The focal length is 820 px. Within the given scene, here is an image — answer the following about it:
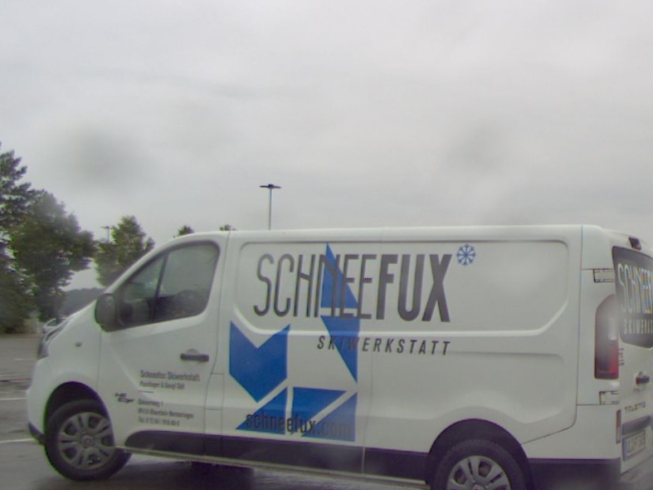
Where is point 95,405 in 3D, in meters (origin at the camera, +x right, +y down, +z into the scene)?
(-1.75, 1.22, 6.80)

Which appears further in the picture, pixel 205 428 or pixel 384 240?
pixel 205 428

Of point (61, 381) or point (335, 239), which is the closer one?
point (335, 239)

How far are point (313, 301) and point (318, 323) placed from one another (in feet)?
0.50

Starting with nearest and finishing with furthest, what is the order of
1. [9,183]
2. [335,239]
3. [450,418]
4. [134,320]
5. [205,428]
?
[450,418], [335,239], [205,428], [134,320], [9,183]

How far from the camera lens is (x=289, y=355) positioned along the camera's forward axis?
5.74 m

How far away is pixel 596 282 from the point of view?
179 inches

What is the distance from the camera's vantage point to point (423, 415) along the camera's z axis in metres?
5.10

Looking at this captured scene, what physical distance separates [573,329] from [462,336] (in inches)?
29.0

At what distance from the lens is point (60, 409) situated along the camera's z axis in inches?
285

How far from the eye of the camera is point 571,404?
455 cm

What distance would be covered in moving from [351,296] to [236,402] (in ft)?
3.90

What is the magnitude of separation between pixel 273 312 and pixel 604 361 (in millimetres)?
2421

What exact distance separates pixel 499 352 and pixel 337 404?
125cm

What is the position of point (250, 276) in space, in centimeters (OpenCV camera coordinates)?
(-51, 22, 608)

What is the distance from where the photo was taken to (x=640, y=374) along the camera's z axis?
446cm

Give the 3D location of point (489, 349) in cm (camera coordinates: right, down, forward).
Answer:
(99, 61, 489)

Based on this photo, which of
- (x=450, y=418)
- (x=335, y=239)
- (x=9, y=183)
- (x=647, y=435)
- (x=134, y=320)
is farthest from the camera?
(x=9, y=183)

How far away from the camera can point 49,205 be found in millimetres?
36051

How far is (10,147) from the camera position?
59.9 m

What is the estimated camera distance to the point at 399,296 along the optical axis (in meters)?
5.40

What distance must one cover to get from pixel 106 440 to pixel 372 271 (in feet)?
9.01
